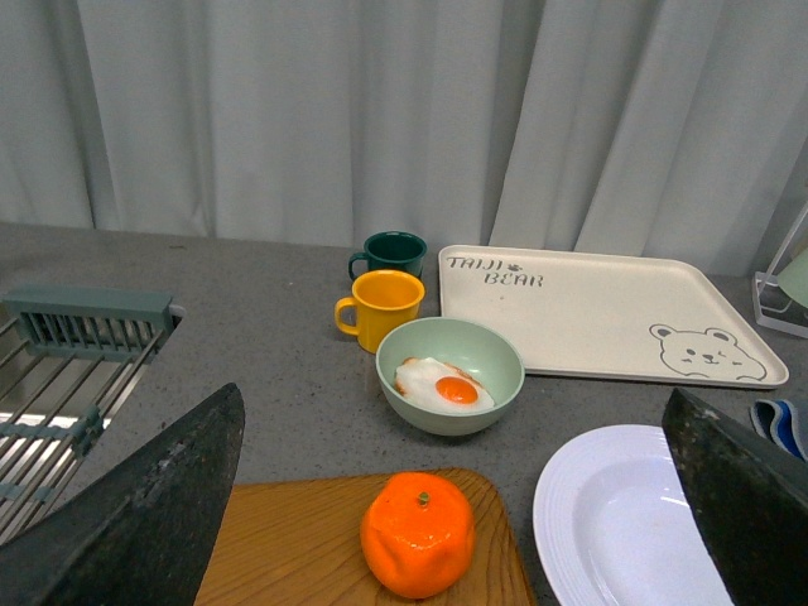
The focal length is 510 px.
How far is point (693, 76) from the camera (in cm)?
59.5
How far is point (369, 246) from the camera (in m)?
0.618
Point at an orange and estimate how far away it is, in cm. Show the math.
Pixel: (417, 533)
Opposite edges: (373, 501), (466, 568)
Apparent span = √((466 − 373)² + (568 − 501)²) = 115 px
Physical span ≈ 7.1 cm
Distance = focal length × physical span ÷ apparent span = 510 × 7.1 ÷ 115 = 31.5 cm
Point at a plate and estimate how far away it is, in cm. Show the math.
Pixel: (601, 316)
Opposite edges: (441, 305), (750, 326)
Apparent span = √((750 − 441)² + (326 − 305)²) = 310 px
Physical span ≈ 38.6 cm
Distance = focal length × physical span ÷ apparent span = 510 × 38.6 ÷ 310 = 63.5 cm
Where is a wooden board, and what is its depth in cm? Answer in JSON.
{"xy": [287, 548], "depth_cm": 34.7}
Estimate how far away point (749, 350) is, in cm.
59.3
